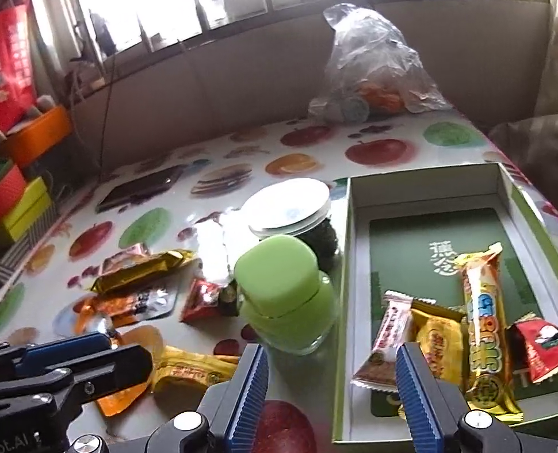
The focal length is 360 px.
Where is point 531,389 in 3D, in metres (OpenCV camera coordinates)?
(0.139, 0.089, 0.144)

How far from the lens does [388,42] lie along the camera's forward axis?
0.45 m

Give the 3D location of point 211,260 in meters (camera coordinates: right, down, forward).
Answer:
(-0.068, 0.033, 0.348)

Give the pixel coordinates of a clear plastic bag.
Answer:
(371,64)

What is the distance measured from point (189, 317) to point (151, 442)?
0.22m

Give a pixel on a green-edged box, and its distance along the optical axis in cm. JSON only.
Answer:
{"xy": [528, 210], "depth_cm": 22.2}

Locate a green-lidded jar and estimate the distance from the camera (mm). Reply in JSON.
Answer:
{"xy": [283, 294], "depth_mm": 193}

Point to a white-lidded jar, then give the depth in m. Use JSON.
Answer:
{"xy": [293, 208], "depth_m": 0.264}

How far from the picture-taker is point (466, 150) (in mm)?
385

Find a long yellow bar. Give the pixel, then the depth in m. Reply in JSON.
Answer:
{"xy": [485, 322], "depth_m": 0.169}

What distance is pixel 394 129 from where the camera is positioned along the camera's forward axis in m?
0.50

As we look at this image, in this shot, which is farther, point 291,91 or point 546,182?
point 291,91

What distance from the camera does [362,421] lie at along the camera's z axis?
0.17 meters

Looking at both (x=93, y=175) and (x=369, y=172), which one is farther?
(x=93, y=175)

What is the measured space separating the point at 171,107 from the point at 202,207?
381 millimetres

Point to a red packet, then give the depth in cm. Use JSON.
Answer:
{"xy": [549, 340], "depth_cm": 14.0}

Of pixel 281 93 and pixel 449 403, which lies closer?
pixel 449 403

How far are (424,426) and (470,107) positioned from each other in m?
0.72

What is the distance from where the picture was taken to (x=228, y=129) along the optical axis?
72.9cm

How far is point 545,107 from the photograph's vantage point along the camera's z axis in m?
0.53

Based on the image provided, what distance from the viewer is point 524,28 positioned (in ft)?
1.67

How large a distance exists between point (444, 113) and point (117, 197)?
57.4 cm

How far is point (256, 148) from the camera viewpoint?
23.02 inches
